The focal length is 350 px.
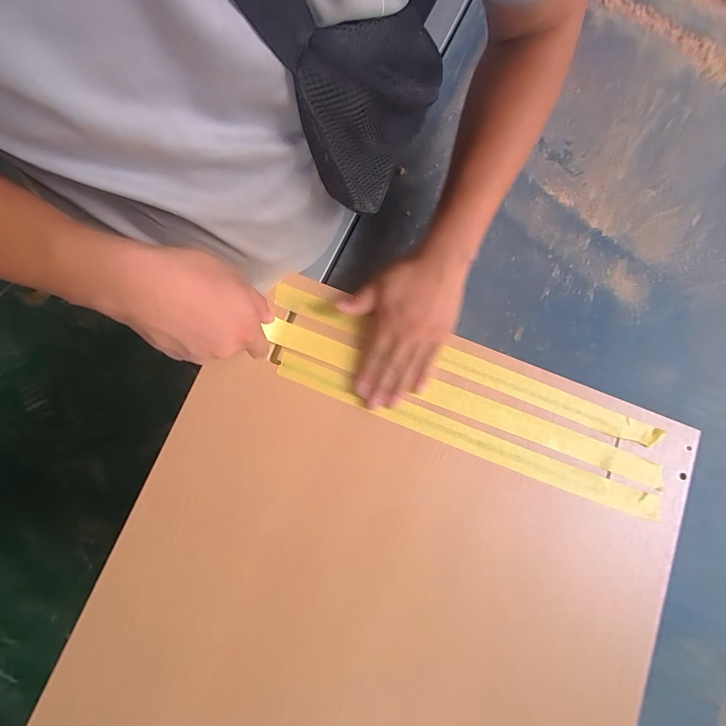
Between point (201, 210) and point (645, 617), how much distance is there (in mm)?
569

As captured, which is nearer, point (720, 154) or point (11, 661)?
point (720, 154)

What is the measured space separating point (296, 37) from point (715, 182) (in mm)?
586

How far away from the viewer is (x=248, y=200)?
271mm

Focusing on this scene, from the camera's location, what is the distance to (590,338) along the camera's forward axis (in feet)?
1.428

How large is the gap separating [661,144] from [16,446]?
220.7 centimetres

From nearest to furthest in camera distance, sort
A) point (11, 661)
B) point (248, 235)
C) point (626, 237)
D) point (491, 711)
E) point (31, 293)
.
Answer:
1. point (248, 235)
2. point (491, 711)
3. point (626, 237)
4. point (11, 661)
5. point (31, 293)

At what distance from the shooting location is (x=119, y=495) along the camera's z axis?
4.783 ft

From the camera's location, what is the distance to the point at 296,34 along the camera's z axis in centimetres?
19.2

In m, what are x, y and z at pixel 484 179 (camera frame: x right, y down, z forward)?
(0.125, -0.190, 0.356)

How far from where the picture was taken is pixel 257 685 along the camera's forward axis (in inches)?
15.76

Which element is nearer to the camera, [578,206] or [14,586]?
[578,206]

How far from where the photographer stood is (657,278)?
450mm

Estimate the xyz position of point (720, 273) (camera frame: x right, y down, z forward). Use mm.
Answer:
(458, -116, 450)

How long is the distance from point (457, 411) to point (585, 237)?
0.965ft

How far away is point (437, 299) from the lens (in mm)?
373

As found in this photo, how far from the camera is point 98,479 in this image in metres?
1.458

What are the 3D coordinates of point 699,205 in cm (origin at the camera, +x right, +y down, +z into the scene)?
(44.6, -21.0, 46.2)

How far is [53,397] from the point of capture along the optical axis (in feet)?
5.020

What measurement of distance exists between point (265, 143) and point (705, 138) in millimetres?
629

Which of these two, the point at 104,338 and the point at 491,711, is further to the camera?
the point at 104,338

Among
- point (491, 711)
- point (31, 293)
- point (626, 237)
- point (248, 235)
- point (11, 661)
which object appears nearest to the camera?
point (248, 235)

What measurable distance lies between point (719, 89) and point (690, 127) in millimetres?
78
